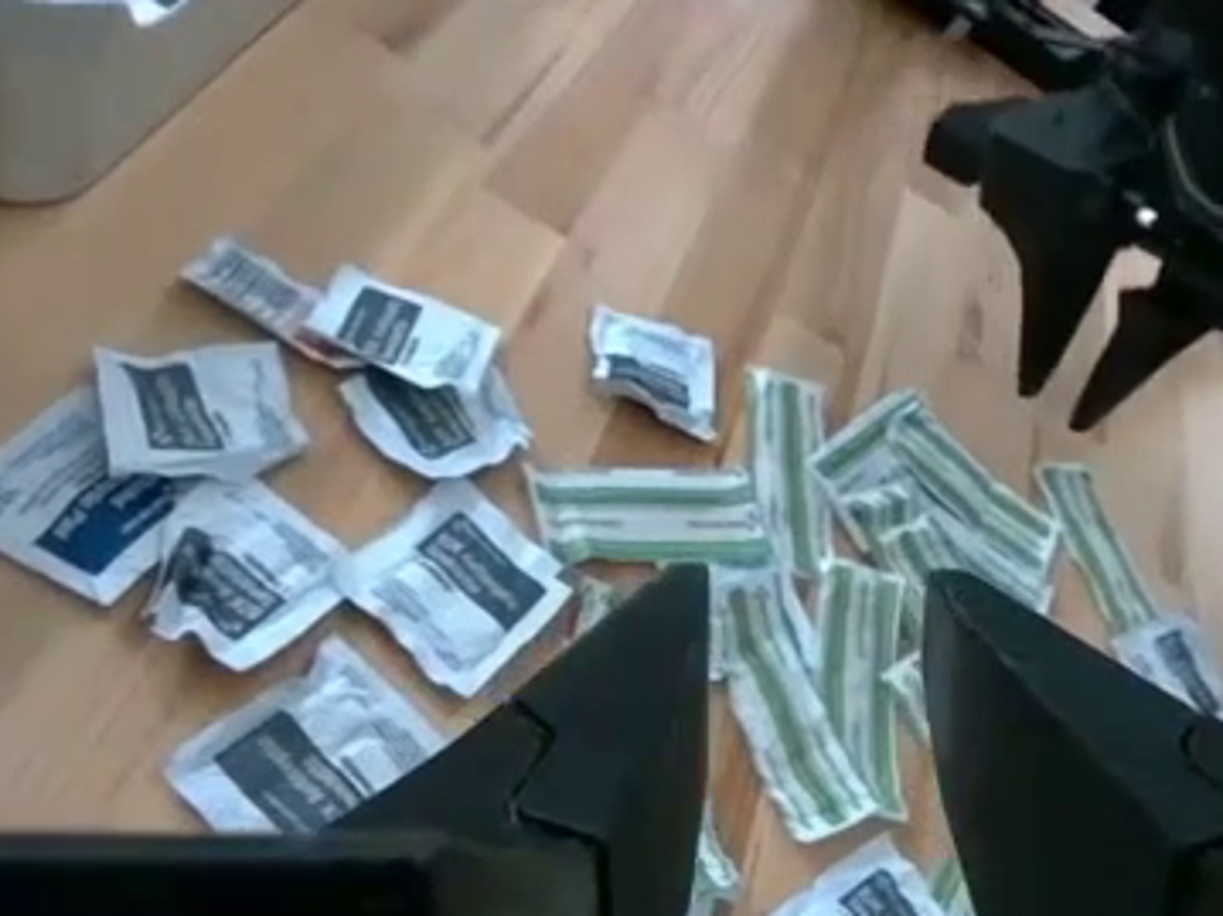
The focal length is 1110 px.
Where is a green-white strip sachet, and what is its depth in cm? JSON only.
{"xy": [863, 594], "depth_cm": 39.0}
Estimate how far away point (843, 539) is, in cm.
40.3
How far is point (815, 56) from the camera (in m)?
0.603
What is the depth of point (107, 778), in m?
0.249
